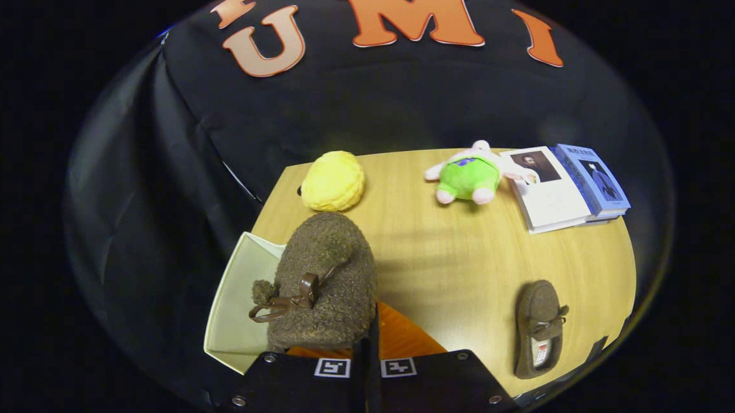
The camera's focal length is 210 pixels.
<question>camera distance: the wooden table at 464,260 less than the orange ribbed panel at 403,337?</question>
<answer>No.</answer>
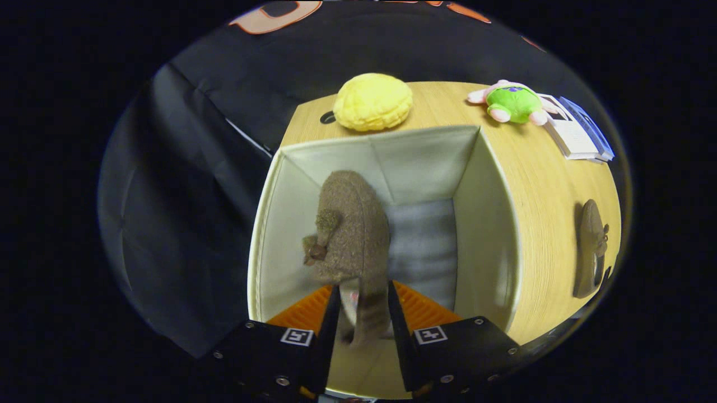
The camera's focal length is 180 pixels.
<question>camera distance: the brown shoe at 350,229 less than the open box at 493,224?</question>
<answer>No.</answer>
